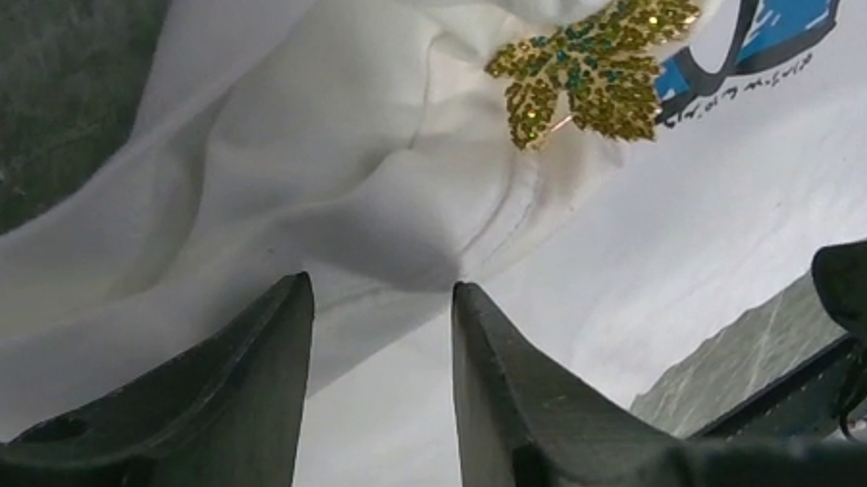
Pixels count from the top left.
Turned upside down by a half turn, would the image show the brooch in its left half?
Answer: Yes
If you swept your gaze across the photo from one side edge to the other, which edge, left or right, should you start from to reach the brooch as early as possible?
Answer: Right
